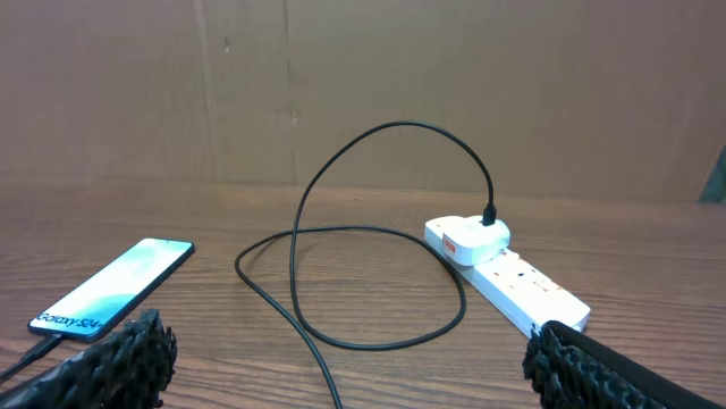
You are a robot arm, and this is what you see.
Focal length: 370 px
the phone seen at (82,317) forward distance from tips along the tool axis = 19.5cm
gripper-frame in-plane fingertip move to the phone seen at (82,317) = 26.4cm to the left, 17.1cm down
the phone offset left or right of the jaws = 26.4cm to the left
